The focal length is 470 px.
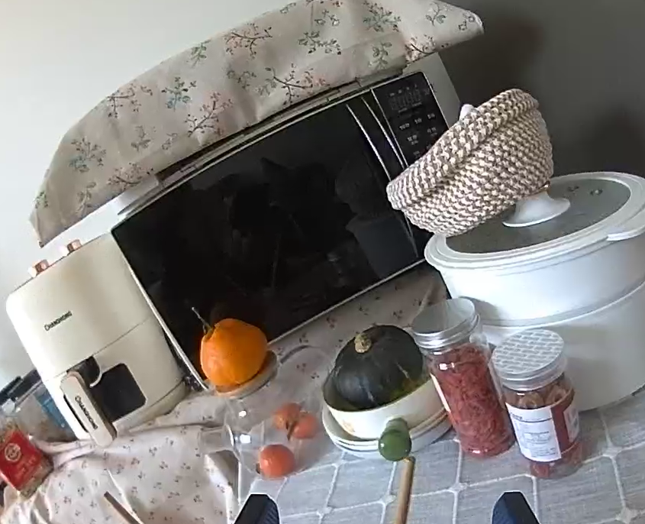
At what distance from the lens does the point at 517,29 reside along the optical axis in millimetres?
598

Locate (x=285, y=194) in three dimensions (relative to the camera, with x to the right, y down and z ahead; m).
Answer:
(-0.046, -0.085, 0.582)

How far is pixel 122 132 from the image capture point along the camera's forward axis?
517 mm

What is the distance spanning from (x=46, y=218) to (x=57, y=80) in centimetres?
50.3

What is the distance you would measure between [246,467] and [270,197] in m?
0.35

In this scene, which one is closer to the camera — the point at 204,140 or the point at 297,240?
the point at 204,140

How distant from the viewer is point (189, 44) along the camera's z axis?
826 mm

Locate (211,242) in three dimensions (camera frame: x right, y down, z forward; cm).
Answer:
(-13.7, -2.8, 57.5)

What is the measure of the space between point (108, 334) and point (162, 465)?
20.3 cm

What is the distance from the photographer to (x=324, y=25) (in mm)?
534

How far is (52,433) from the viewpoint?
2.331 feet

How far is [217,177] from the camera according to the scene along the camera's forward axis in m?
0.56

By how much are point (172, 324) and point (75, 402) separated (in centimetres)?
18.5

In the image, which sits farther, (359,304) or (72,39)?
(72,39)

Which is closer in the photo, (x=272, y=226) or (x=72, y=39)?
(x=272, y=226)

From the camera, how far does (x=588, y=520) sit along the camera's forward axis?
0.27m

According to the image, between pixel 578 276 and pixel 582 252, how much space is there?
0.069ft

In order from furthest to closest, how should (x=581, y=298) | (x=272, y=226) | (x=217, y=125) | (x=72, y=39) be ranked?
(x=72, y=39) → (x=272, y=226) → (x=217, y=125) → (x=581, y=298)

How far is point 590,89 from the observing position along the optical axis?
0.52 m

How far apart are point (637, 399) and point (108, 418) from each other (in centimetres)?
67.5

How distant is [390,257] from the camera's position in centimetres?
62.3

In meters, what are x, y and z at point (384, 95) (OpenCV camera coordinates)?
(0.071, -0.216, 0.573)

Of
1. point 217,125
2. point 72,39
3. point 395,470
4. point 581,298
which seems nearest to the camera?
point 581,298
